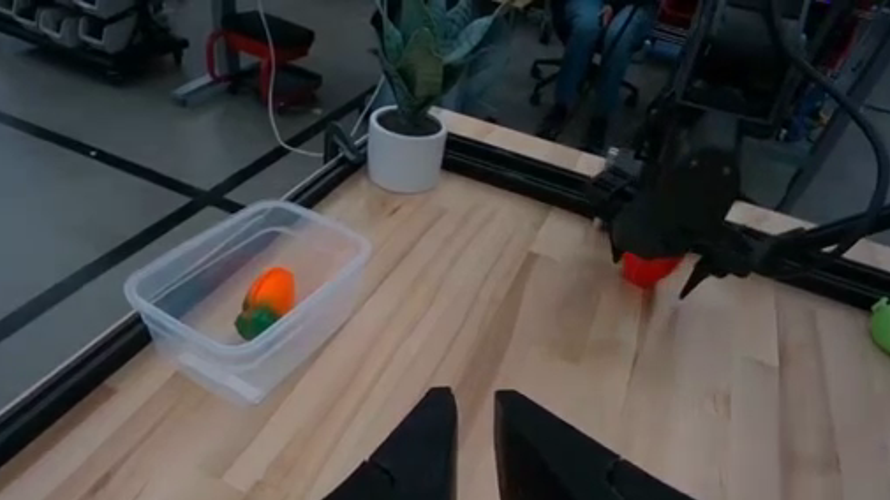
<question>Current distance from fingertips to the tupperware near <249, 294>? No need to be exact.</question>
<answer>41cm</answer>
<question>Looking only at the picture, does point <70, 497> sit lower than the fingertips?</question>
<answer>yes</answer>
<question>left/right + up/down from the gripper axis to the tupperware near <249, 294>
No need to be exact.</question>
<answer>left by 16cm / down by 9cm</answer>
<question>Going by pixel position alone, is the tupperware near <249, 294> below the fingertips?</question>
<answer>no</answer>
